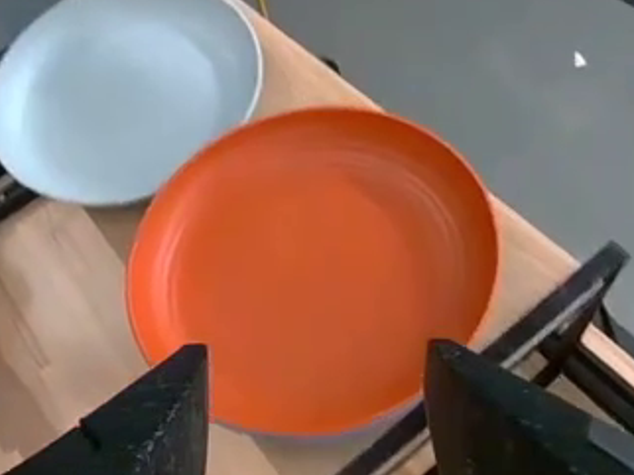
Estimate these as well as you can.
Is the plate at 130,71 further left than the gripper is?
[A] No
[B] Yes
[B]
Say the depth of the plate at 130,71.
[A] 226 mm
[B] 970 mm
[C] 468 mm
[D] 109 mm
[C]
